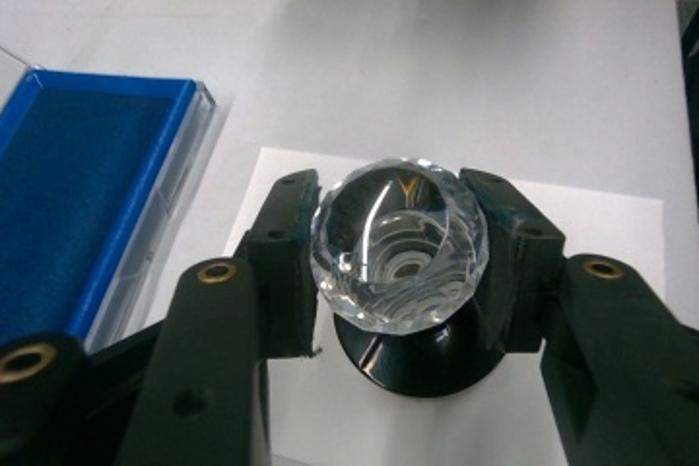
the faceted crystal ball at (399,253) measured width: 0.035 meters
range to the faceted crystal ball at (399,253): 0.087 meters
